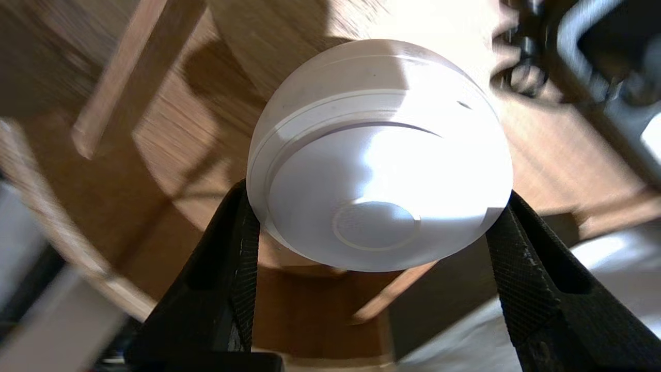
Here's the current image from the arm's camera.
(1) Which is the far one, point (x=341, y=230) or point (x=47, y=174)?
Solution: Point (x=47, y=174)
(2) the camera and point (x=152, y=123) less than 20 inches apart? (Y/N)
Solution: Y
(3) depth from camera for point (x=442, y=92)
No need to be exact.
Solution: 3 inches
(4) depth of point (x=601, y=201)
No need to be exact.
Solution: 9 inches
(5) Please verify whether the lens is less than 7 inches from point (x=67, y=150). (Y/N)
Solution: N
